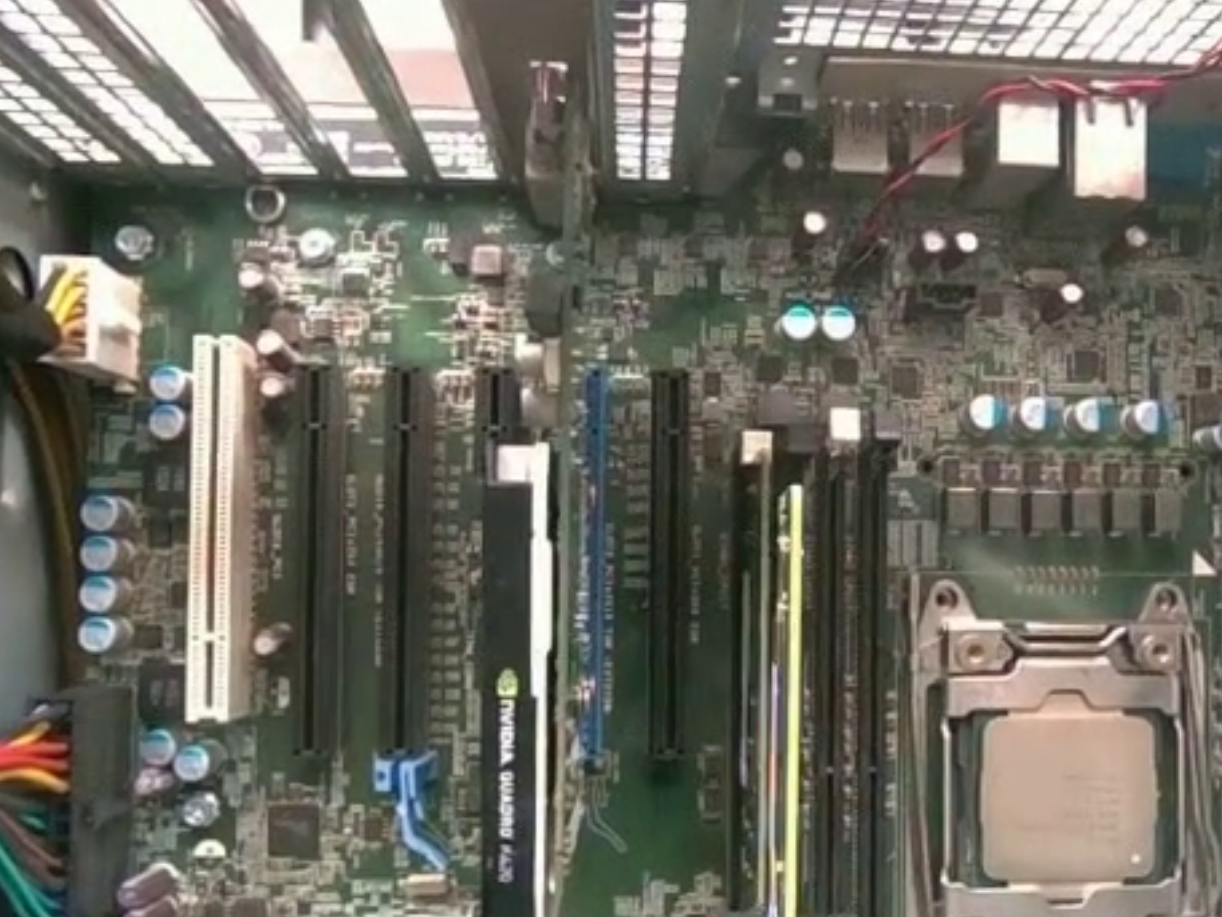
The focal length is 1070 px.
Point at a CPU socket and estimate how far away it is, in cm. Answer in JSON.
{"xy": [1067, 795], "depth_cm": 25.4}
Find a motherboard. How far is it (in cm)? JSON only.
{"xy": [668, 248], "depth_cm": 25.8}
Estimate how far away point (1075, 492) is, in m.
0.26
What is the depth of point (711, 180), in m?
0.26
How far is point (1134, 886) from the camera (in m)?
0.26
